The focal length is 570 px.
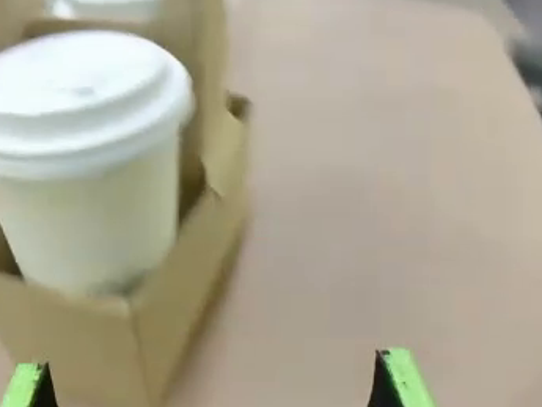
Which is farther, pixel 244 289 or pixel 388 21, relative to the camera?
pixel 388 21

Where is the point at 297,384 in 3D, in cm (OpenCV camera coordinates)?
(1.6, 9.5, 29.3)

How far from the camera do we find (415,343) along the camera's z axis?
31.7cm

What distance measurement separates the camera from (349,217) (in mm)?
399

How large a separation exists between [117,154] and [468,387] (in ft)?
0.75

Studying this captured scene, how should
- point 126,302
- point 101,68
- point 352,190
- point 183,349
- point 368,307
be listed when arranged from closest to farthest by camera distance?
point 101,68
point 126,302
point 183,349
point 368,307
point 352,190

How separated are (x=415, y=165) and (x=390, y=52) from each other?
0.725 ft

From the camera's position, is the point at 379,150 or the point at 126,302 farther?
the point at 379,150

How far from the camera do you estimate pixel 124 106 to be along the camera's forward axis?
18.1 centimetres

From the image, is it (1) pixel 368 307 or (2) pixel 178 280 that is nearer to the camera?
(2) pixel 178 280

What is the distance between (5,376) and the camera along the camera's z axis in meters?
0.28

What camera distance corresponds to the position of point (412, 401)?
115 mm

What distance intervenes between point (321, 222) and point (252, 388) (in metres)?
0.14

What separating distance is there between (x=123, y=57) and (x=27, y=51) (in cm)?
4.0

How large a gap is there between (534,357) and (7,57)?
31.8 cm

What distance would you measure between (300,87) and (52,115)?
40.2 cm

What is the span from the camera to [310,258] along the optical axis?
0.37 meters

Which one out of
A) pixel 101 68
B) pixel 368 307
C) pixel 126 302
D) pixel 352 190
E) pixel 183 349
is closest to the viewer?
pixel 101 68

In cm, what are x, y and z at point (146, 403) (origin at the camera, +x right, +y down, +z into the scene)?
(-5.9, 9.9, 26.6)

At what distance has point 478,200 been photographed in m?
0.42

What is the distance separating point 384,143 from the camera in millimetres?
475

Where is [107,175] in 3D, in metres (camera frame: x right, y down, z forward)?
(-0.055, -0.010, 0.187)

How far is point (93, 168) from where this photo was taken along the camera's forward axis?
0.18 m
